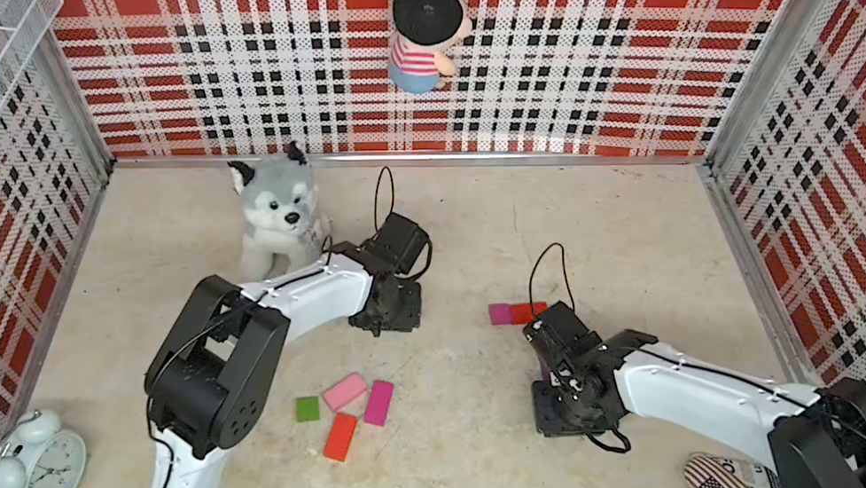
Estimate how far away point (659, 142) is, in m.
1.257
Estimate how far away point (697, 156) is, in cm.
126.8
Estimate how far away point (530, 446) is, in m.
0.893
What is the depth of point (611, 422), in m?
0.809
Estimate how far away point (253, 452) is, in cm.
89.3
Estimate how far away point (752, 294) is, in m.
1.078
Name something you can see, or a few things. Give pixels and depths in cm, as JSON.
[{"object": "red long block", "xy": [343, 428], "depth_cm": 90.1}, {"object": "magenta long block", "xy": [379, 401], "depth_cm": 93.4}]
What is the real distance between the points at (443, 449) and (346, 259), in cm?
33.0
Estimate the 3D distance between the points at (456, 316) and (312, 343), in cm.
22.9
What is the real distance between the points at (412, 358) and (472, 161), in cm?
48.6
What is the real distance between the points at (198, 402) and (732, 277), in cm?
90.2
